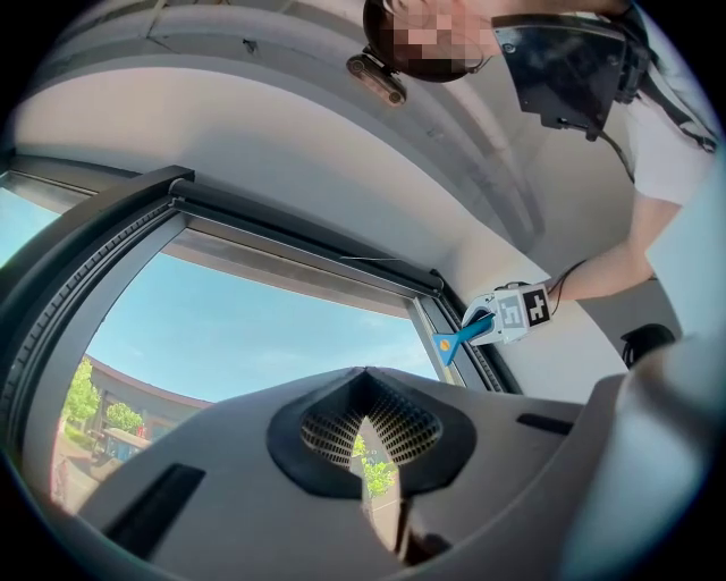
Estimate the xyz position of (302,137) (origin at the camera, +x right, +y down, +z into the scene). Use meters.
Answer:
(-0.127, -0.310, 0.274)

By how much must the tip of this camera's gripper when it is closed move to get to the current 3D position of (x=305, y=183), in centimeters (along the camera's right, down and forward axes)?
(-14.1, -29.3, 23.3)

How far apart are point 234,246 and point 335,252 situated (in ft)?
0.817

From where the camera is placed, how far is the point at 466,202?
0.489 metres

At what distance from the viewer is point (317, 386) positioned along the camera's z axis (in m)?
0.078

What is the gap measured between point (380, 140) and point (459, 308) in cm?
54.9

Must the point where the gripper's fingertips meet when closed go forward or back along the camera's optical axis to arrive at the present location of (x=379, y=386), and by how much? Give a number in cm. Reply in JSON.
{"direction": "back", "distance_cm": 2.2}

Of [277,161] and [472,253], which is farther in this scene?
[472,253]

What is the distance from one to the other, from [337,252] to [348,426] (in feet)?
1.183

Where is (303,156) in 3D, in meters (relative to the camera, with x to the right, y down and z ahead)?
(-0.130, -0.283, 0.301)

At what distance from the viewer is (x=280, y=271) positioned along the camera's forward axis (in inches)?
17.50

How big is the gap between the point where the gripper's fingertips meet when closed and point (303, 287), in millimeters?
430

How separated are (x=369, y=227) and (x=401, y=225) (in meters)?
0.099

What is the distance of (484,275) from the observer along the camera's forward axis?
0.495 m

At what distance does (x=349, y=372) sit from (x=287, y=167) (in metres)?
0.410

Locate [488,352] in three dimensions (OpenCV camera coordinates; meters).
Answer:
(0.383, 0.197, 0.444)

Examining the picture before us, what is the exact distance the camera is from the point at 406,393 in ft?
0.241

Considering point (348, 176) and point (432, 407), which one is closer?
point (432, 407)

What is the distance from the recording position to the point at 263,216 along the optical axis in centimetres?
29.7

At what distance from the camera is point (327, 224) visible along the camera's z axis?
42.7 cm

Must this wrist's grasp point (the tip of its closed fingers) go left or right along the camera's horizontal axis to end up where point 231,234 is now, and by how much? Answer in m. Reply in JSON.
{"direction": "left", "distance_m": 0.299}

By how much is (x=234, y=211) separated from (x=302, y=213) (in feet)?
0.528

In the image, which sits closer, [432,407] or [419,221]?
[432,407]

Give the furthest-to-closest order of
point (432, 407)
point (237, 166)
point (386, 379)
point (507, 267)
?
1. point (507, 267)
2. point (237, 166)
3. point (386, 379)
4. point (432, 407)

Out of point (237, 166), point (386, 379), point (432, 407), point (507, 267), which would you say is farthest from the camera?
point (507, 267)

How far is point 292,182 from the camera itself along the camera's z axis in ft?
1.090

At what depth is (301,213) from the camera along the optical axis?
389mm
